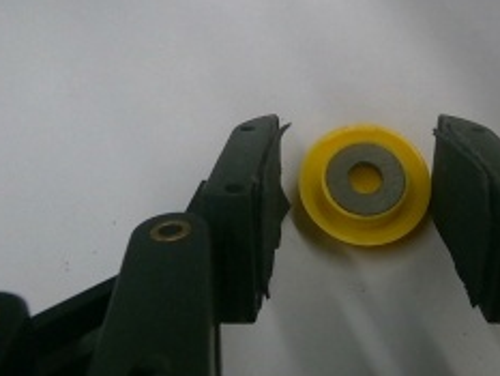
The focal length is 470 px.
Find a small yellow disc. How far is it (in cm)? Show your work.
Pixel: (363, 172)
Opposite edges: (299, 185), (430, 185)
Size in pixels = 430 - 299 = 131 px
Actual size ≈ 2.6 cm
Depth = focal length × actual size / size in pixels = 470 × 2.6 / 131 = 9.3 cm
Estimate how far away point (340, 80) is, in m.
0.127
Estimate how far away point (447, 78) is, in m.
0.127
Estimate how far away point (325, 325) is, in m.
0.096
